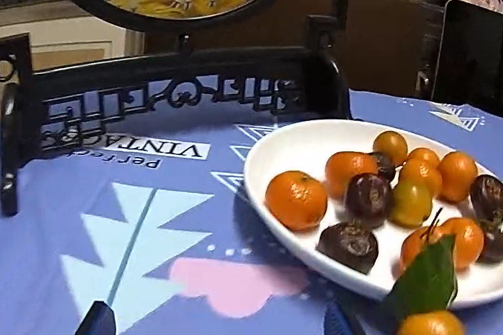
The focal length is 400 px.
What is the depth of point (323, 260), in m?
0.219
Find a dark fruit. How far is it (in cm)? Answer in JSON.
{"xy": [347, 243], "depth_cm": 24.1}
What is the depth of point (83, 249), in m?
0.266
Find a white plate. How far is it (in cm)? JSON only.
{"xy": [308, 144], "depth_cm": 37.4}
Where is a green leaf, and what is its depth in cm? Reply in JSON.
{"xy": [426, 287], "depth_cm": 19.1}
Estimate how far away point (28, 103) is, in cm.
32.9
